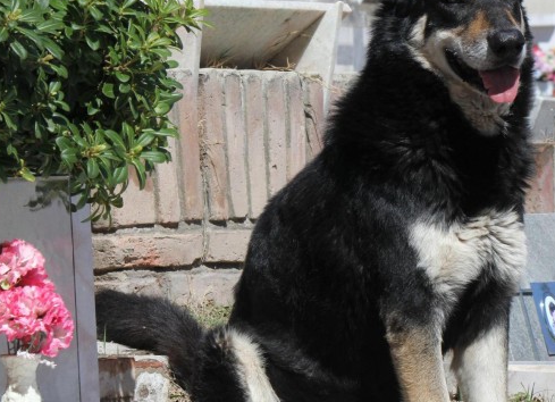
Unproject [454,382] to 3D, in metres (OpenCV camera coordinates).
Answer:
(0.82, 0.84, 12.36)

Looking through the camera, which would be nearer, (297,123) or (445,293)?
(445,293)

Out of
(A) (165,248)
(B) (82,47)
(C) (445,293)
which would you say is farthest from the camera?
(A) (165,248)

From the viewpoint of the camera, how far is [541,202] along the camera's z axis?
17.2 meters

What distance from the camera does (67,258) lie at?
9774 mm

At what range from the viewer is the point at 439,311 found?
386 inches

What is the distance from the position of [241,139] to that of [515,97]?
3518 millimetres

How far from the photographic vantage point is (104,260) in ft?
40.9

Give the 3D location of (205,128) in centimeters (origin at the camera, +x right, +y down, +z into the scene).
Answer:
(-36, -36, 1342)

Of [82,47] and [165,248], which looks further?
[165,248]

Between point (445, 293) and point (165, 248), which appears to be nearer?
point (445, 293)

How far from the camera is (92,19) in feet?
27.0

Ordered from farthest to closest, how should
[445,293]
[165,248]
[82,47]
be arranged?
[165,248]
[445,293]
[82,47]

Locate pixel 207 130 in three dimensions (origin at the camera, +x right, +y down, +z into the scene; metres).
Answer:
(-0.36, -0.36, 13.42)

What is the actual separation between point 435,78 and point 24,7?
2.92m

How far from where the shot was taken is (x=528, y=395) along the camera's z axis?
476 inches

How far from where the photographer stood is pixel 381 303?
9968 mm

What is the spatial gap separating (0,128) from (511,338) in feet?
20.2

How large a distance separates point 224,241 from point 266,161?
667mm

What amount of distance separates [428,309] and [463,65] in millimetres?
1038

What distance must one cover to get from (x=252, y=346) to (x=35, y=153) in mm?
2667

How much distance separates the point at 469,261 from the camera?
9823 millimetres

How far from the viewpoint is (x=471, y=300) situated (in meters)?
10.1
